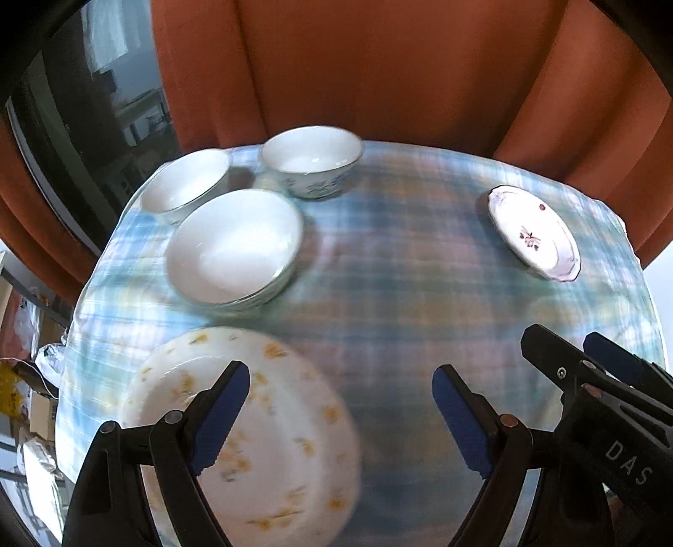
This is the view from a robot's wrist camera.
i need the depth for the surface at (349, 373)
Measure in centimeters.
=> It's 21.8 centimeters away.
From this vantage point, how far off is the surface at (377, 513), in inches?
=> 6.2 inches, roughly.
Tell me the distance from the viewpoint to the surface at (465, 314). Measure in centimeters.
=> Somewhere near 24.7 centimeters.
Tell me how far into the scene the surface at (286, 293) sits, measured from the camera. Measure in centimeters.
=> It's 25.3 centimeters away.
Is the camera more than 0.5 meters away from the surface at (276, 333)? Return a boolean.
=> false
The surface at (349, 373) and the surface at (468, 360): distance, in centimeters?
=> About 11.7 centimeters, straight-line.
